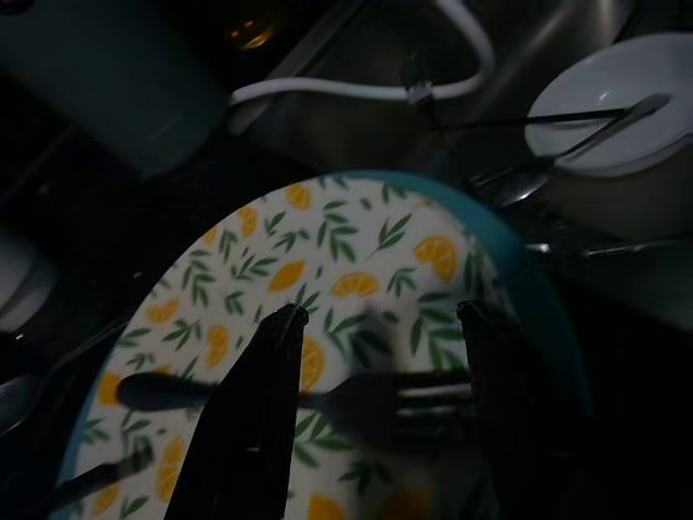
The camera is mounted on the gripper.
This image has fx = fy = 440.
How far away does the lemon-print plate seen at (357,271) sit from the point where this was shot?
Approximately 17.4 cm.

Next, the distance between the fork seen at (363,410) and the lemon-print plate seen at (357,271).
Approximately 5.5 cm.

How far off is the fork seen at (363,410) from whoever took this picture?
Approximately 14.0 cm.

